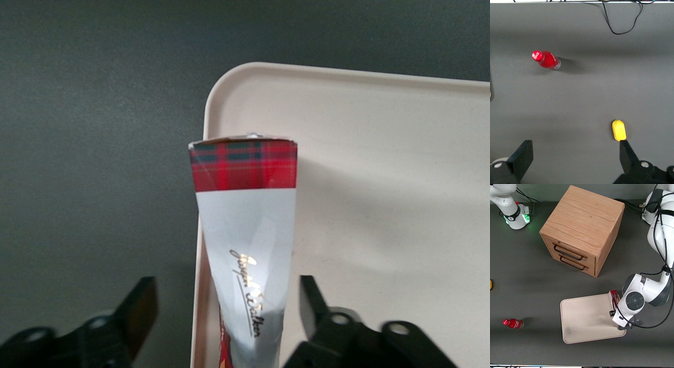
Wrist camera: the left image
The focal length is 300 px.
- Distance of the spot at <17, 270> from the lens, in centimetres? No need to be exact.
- Depth: 22 cm.
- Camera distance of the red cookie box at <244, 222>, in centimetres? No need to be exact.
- I'd say 11 cm.
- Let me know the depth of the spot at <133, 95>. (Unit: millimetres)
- Roughly 206 mm from the viewpoint.
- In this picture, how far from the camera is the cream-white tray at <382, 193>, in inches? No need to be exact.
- About 8 in from the camera.
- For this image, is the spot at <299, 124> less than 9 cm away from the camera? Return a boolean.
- False
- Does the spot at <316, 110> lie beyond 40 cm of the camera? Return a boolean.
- False
